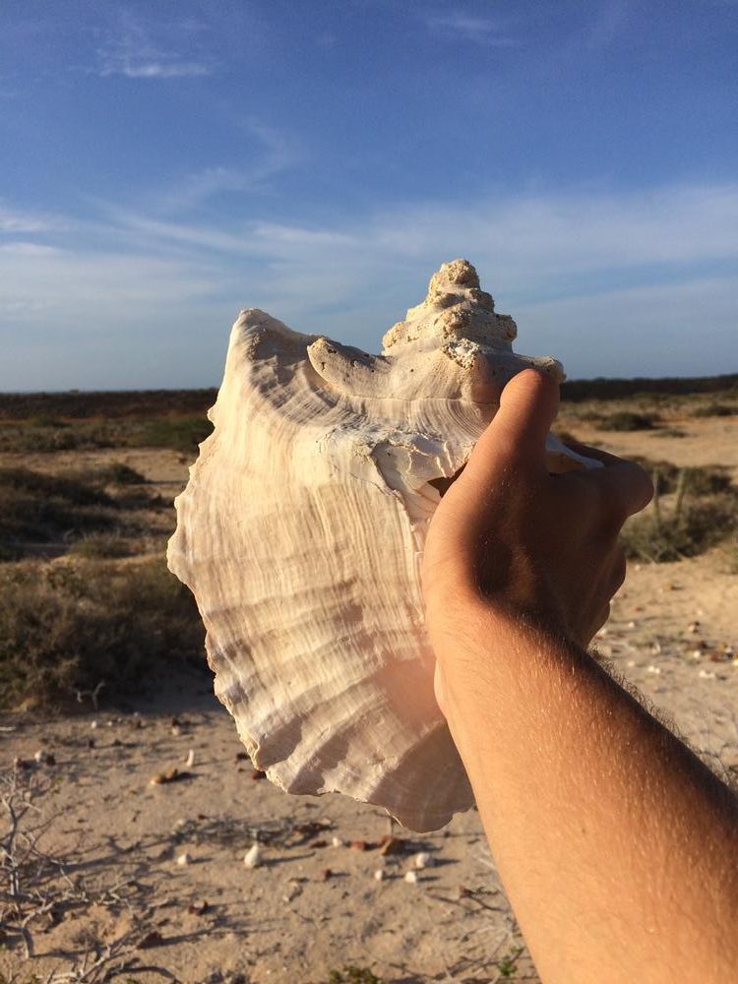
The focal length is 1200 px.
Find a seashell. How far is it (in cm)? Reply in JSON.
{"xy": [341, 539], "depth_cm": 46.6}
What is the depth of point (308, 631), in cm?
47.8
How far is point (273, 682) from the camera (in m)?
0.492
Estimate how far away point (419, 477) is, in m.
0.454
